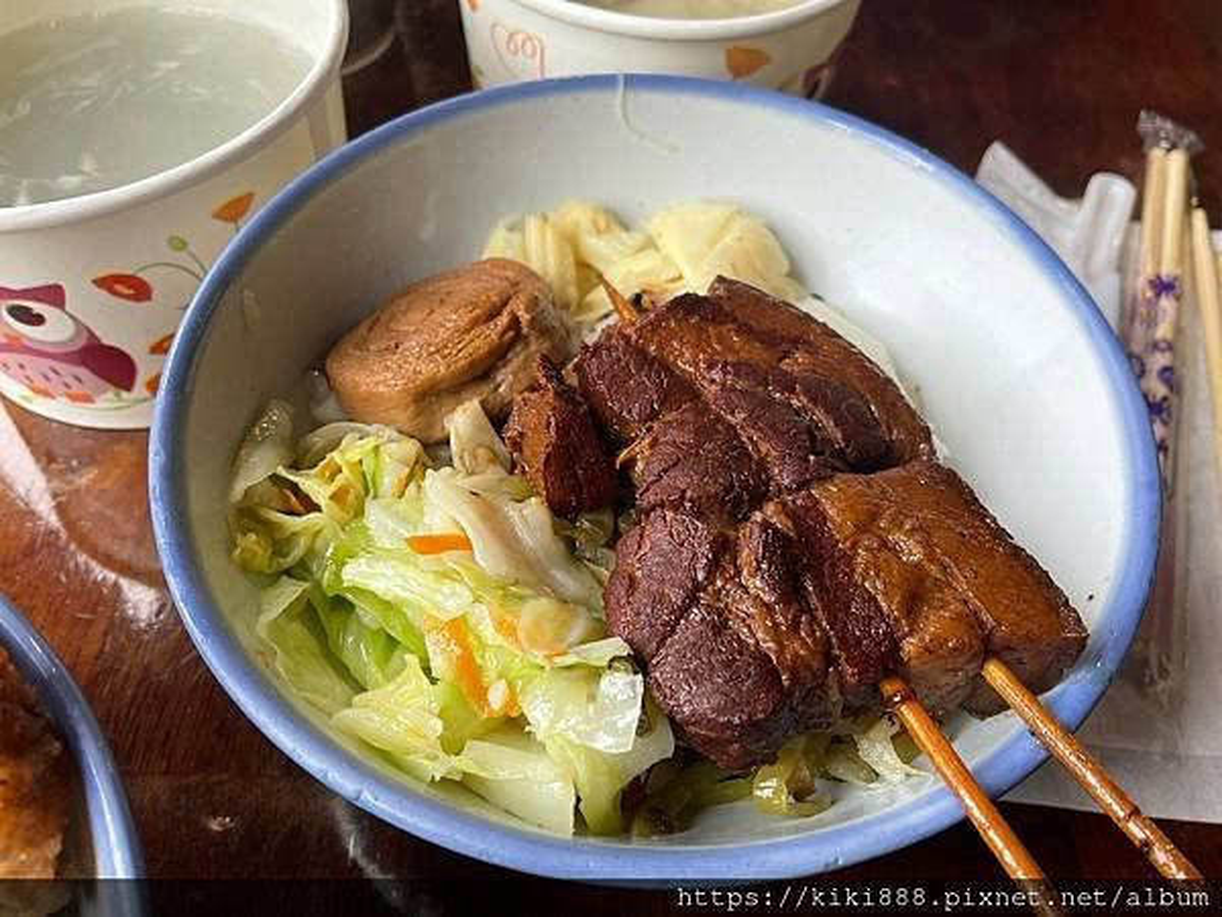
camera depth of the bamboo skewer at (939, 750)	29 centimeters
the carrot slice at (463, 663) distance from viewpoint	32 centimeters
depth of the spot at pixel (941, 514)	32 centimeters
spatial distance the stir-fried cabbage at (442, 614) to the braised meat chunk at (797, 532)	6 centimeters
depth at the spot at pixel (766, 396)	33 centimeters
